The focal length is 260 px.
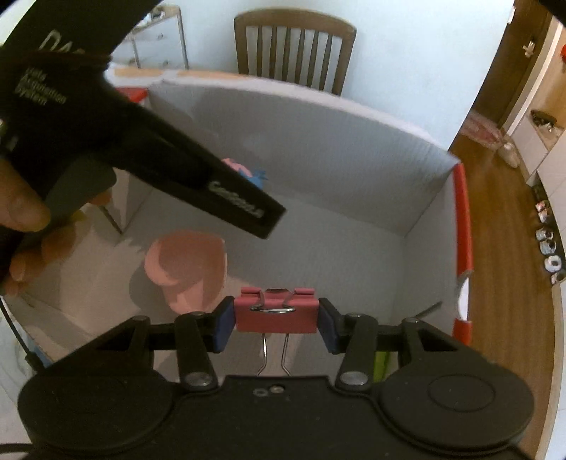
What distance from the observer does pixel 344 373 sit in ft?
0.192

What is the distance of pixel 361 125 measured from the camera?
173 mm

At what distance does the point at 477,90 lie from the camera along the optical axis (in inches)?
26.51

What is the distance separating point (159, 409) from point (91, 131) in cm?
8.3

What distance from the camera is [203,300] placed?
0.633 ft

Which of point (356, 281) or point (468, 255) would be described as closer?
point (468, 255)

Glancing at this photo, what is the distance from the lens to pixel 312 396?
0.051m

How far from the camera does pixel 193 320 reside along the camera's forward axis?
0.295 ft

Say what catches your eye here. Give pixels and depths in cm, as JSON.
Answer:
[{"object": "pink binder clip", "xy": [276, 315], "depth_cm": 12.1}, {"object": "box", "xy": [318, 141], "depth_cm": 19.9}]

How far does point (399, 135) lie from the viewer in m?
0.166

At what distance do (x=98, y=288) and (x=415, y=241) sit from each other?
0.293 m

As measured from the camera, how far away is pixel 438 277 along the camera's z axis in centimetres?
14.3

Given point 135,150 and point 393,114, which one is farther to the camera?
point 393,114

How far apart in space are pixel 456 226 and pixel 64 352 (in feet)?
1.079

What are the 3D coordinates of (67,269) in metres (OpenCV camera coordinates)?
(-0.177, 0.023, 0.168)

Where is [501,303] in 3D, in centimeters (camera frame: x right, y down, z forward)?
(117.5, 32.3, 98.8)

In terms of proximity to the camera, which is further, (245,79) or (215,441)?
(245,79)

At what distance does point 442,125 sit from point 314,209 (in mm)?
1021
